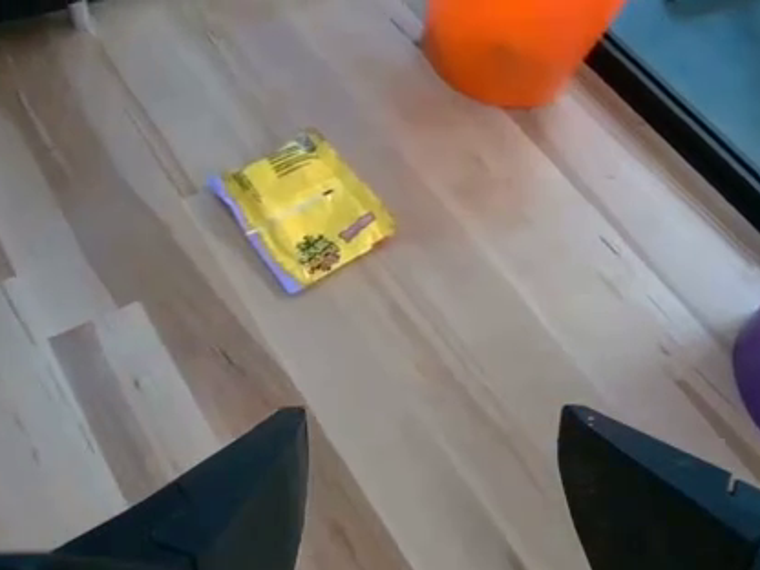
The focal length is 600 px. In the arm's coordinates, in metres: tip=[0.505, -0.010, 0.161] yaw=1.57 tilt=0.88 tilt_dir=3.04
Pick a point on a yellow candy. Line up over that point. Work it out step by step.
Yellow candy: pixel (311, 216)
Where the gripper would land: (360, 564)
Error right in the image ≈ -0.033 m
Error up in the image ≈ 0.176 m
Image right, in the arm's axes = (cos(yaw), sin(yaw)) = (cos(1.57), sin(1.57)) = (0.001, 1.000)
Image up, in the arm's axes = (-sin(yaw), cos(yaw)) = (-1.000, 0.001)
Move = error right × image right + error up × image up = -0.033 × (0.001, 1.000) + 0.176 × (-1.000, 0.001) = (-0.176, -0.033) m
Target = tip + move = (0.505, -0.010) + (-0.176, -0.033) = (0.329, -0.043) m
Distance to move = √((-0.176)² + (-0.033)²) = 0.179 m
Already lined up (within 0.02 m)? 0.179 ≥ 0.02, so no
